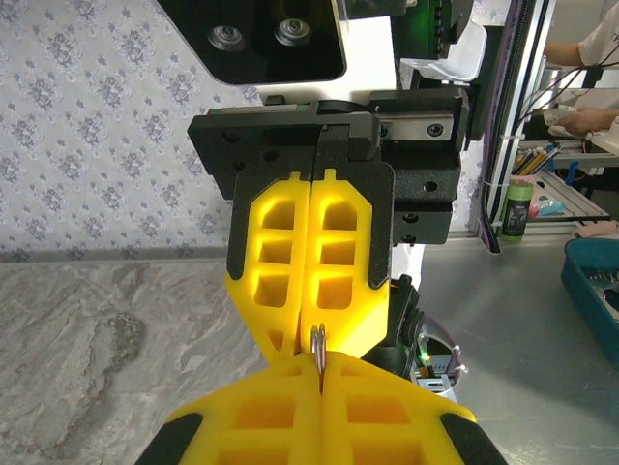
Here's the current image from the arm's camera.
Checking: how far is point (542, 408) from my camera right now? Report lengths in inches.
=> 17.2
Quick sanity check: point (69, 28) more than 47 inches out from the camera?
=> No
So which is further, point (421, 367) or point (541, 131)?
=> point (541, 131)
What depth does the camera see point (335, 36) at? Report lengths in inches.
=> 3.9
how far apart point (474, 155) and point (541, 131)
Report lengths in inches.
=> 26.4
Work out how far point (474, 155) is from the camera's viewpoint. Report lengths in inches.
=> 26.8
I'm wondering how far point (421, 367) is from point (409, 416). Report lengths in inches.
=> 18.7
How far into the scene is point (409, 416), counting from the camera? Report lengths in inches.
=> 2.5
